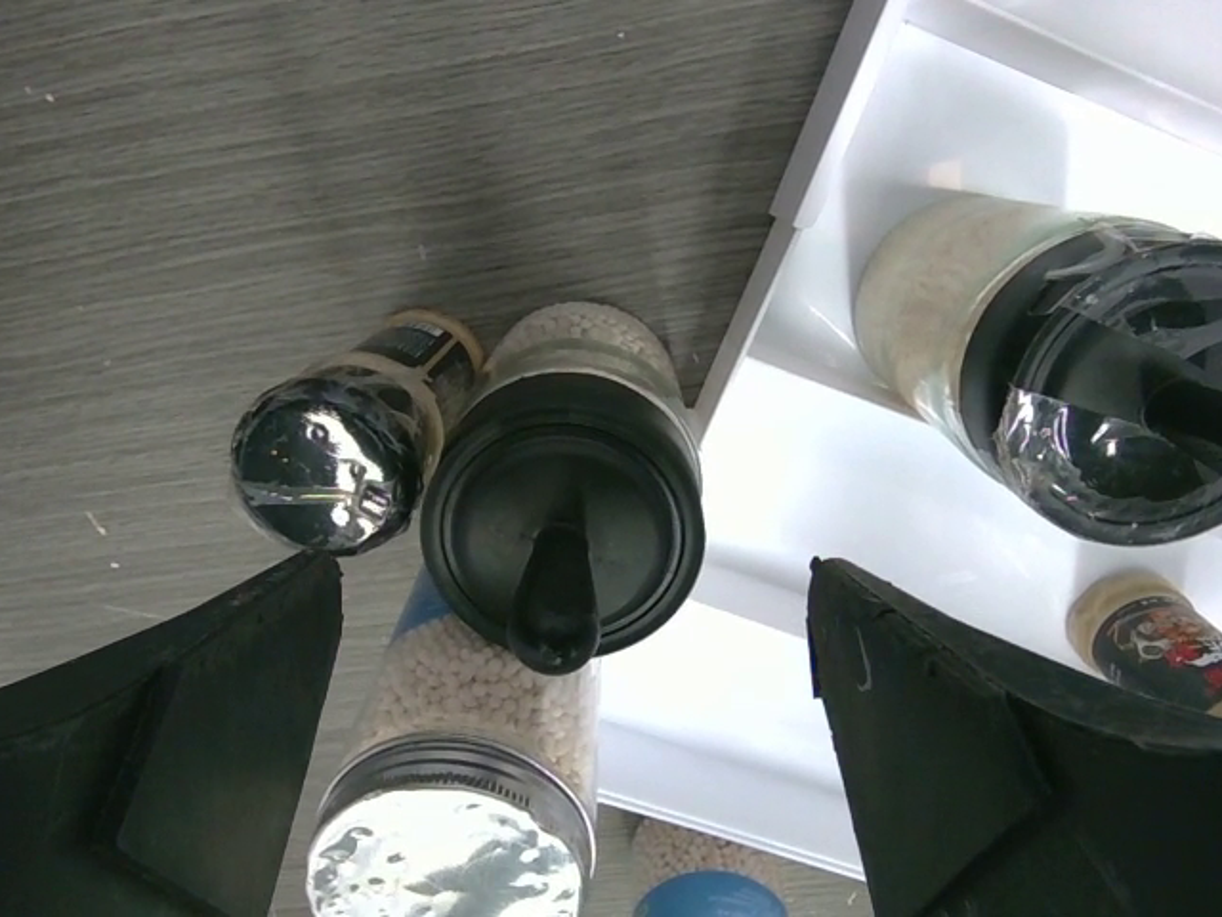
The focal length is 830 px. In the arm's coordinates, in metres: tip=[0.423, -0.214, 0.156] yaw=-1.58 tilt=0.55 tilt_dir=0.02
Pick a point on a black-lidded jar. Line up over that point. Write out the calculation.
Black-lidded jar: at (560, 505)
Where the gripper would land: (572, 545)
Offset right in the picture ≈ -0.003 m
Offset up in the picture ≈ 0.001 m
Picture right, in the arm's axes = (cos(yaw), sin(yaw)) = (cos(-1.58), sin(-1.58)) = (-0.009, -1.000)
Picture up, in the arm's axes = (-sin(yaw), cos(yaw)) = (1.000, -0.009)
Move = offset right · picture right + offset up · picture up = -0.003 · (-0.009, -1.000) + 0.001 · (1.000, -0.009) = (0.001, 0.003) m
New position = tip + move = (0.423, -0.214) + (0.001, 0.003) = (0.424, -0.211) m
Distance to move = √(0.001² + 0.003²) = 0.003 m
Already lined up (within 0.02 m)? 0.003 < 0.02, so yes
